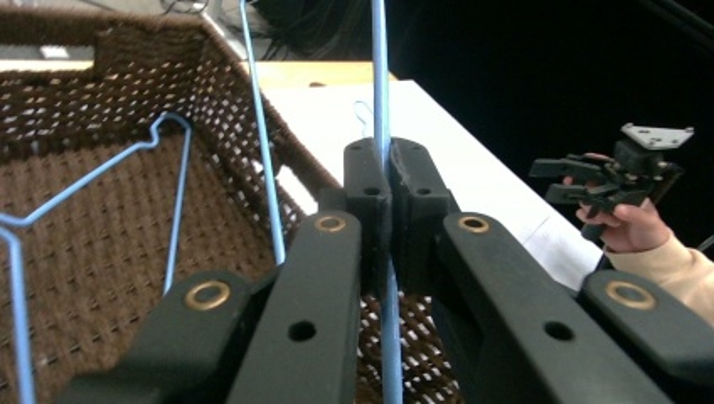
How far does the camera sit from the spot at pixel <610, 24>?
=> 1018 millimetres.
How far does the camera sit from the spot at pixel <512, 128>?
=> 1265 millimetres.
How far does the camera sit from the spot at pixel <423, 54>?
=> 1423 millimetres.
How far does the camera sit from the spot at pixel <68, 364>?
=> 220 millimetres.
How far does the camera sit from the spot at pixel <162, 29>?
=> 307 millimetres.
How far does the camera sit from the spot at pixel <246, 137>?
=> 328 millimetres.
